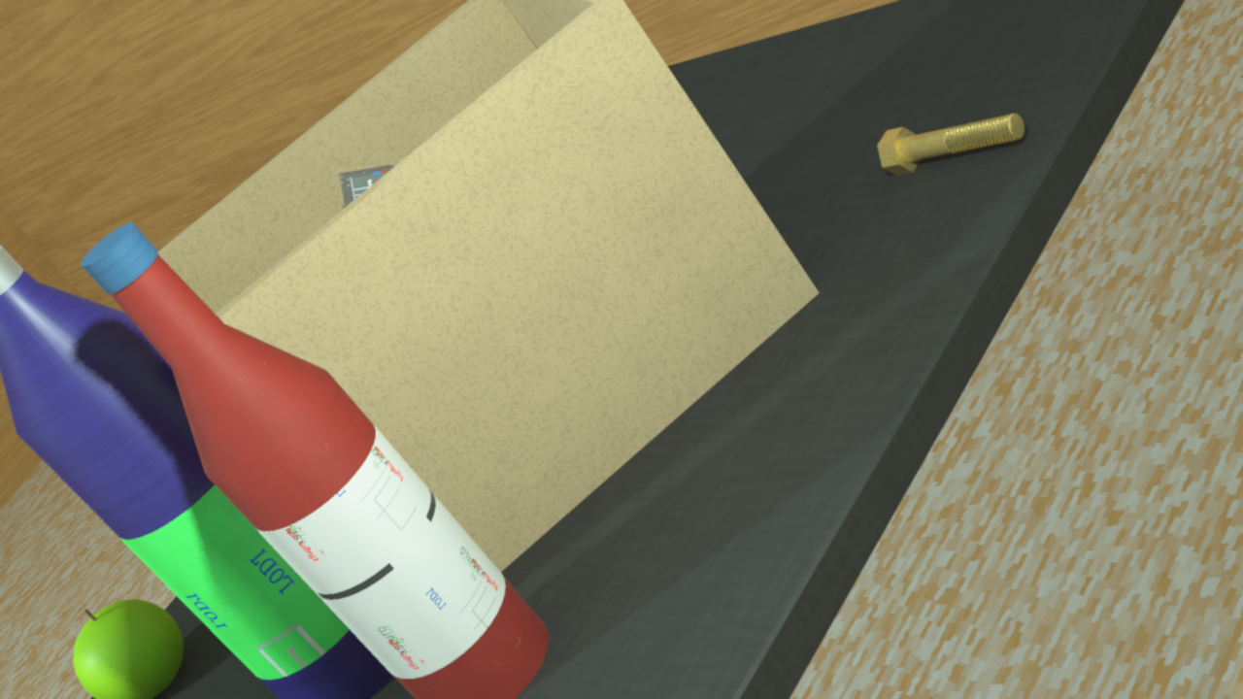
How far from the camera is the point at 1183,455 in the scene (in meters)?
2.12

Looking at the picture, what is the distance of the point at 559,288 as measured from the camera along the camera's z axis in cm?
94.3

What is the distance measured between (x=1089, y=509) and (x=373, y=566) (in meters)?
1.51

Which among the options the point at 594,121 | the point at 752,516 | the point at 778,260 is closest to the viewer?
the point at 752,516

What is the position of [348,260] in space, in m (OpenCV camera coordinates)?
(-0.144, -0.047, 0.893)

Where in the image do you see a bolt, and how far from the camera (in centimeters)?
(943, 142), 102.6 centimeters

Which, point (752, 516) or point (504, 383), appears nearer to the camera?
point (752, 516)

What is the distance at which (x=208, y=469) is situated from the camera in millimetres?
805

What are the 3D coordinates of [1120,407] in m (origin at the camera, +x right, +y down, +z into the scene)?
(0.665, 0.077, 2.267)

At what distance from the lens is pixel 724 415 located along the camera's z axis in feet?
3.15

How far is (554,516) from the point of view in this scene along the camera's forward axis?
976 mm

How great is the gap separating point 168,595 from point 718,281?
2852mm

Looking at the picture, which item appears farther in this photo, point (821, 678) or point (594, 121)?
point (821, 678)

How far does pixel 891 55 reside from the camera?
1.21 meters

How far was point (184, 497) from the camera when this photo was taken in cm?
87.9

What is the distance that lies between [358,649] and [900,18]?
0.62 m

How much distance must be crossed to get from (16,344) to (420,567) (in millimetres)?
234

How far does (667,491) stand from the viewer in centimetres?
93.4
